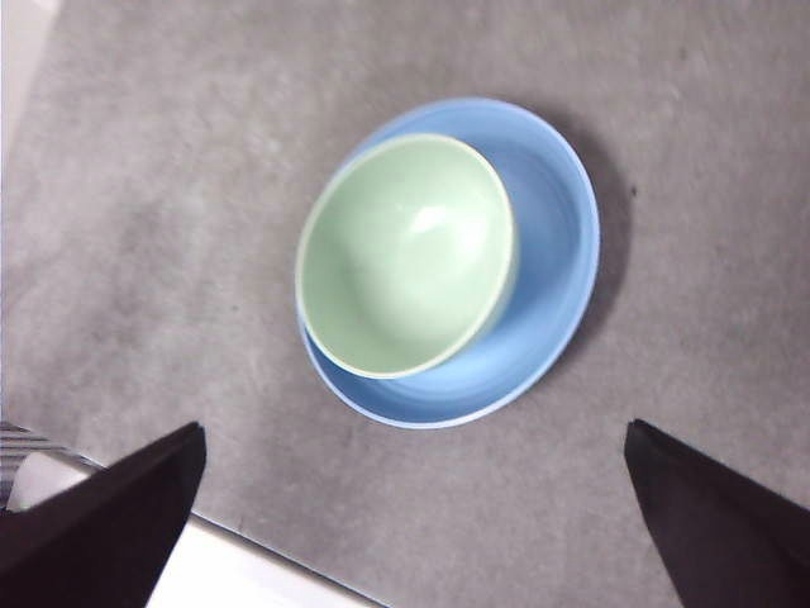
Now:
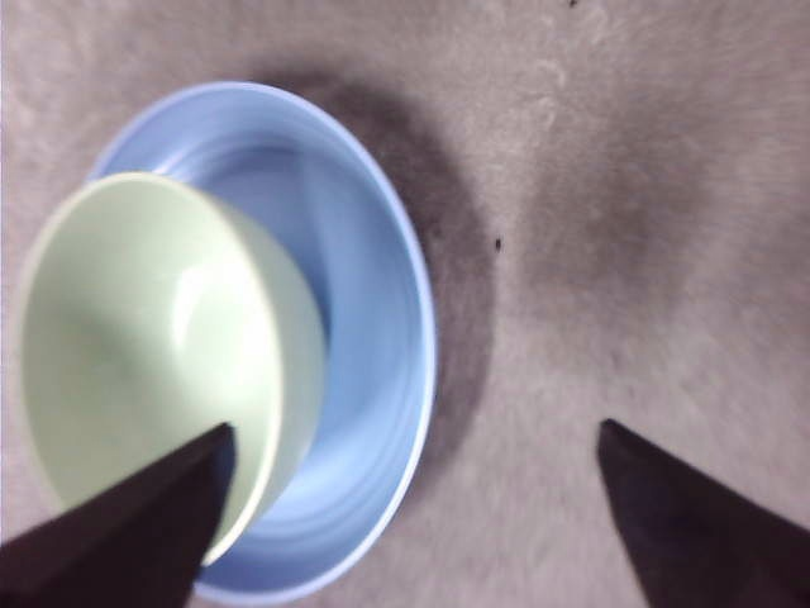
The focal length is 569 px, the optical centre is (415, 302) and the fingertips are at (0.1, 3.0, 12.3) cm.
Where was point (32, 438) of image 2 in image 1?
[305, 310]
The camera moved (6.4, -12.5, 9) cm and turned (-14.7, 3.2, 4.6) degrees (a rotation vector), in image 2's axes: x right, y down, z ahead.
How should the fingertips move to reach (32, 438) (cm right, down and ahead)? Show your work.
Same point in image 1: (305, 310)
Lens distortion: small
Corrected for the turn = (305, 310) rotated by (14.7, -3.2, -4.6) degrees = (263, 171)
Shift in y = 171 - 438 = -267 px
Pixels from centre = 171 - 302 = -131 px
Depth = (focal length · move down - pixels from centre · move ahead) / shift = (569 · (-12.5) - (-131) · 9) / (-267) = (-7112.5 - (-1179)) / (-267) = -5933.5 / (-267) = 22.2 cm
Right of the camera = (x - centre x) · depth / focal length = (32 - 415) · 22.2 / 569 = -14.9 cm
Down from the camera = (y - centre y) · depth / focal length = (438 - 302) · 22.2 / 569 = 5.3 cm
From the fingertips = (right, down, depth) - fingertips = (-14.9, 5.3, 22.2) - (0.1, 3.0, 12.3) = (-15.0, 2.3, 9.9) cm
If I closed now, would that point be between the fingertips? no
